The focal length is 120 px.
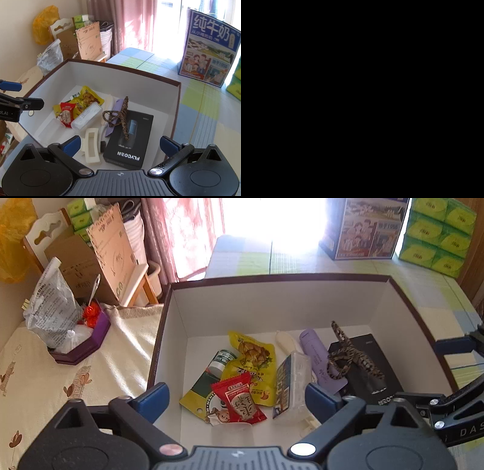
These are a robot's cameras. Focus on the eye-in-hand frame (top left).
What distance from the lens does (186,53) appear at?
0.377 meters

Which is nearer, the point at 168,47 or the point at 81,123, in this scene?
the point at 81,123

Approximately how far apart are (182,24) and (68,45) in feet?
4.234

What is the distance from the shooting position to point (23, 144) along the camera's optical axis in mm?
258

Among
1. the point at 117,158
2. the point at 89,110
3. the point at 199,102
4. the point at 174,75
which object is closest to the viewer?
the point at 117,158

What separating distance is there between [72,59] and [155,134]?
322 millimetres

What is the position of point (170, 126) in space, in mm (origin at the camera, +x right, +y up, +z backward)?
(92, -51, -204)

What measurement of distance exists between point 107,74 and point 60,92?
0.561 ft

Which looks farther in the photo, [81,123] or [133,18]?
[133,18]

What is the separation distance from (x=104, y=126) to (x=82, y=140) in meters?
0.067

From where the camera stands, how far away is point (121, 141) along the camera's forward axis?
0.752ft

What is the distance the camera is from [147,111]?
0.331 m

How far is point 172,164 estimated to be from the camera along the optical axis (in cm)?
6.0

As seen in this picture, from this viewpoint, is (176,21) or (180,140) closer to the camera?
(180,140)

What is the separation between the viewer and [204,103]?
344 mm

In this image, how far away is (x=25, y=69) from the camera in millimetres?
1152

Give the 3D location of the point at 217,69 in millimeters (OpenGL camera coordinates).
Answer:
(383, 121, -354)

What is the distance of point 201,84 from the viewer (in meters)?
0.414

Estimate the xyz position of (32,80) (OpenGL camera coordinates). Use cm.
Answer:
(-92.0, 19.8, -100.8)

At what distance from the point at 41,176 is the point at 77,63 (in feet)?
1.139

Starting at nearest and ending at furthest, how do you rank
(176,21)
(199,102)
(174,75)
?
(199,102) < (174,75) < (176,21)

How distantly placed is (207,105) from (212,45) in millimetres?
219

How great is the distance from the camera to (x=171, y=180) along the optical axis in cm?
4.4
